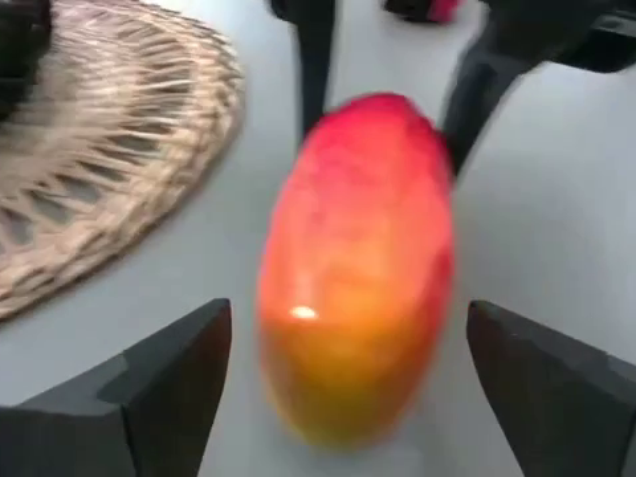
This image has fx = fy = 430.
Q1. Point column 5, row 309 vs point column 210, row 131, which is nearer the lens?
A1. Point column 5, row 309, it seems.

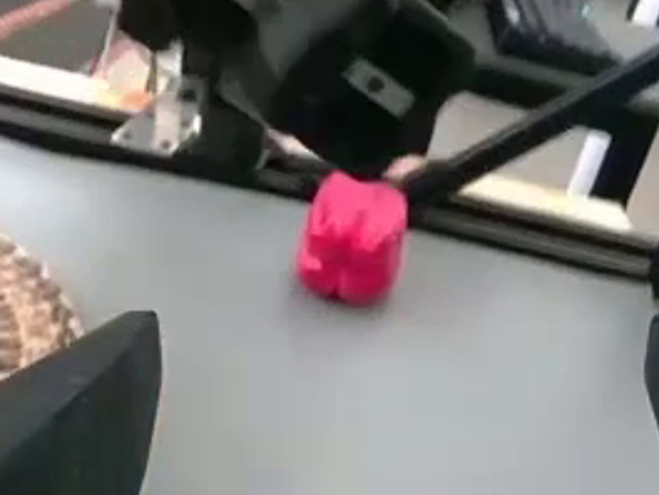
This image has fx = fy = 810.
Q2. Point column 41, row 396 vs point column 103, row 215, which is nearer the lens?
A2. Point column 41, row 396, it seems.

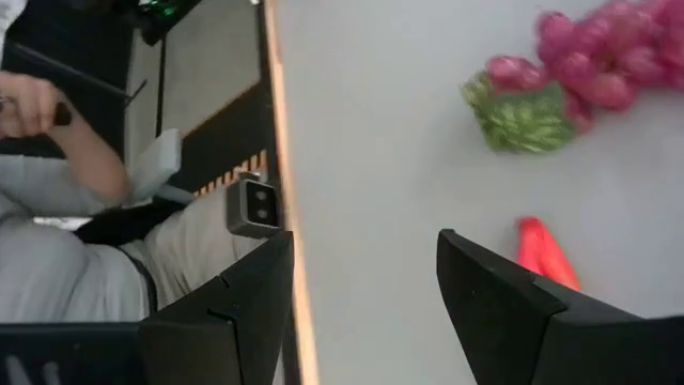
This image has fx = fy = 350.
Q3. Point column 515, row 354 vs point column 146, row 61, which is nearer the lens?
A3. Point column 515, row 354, it seems.

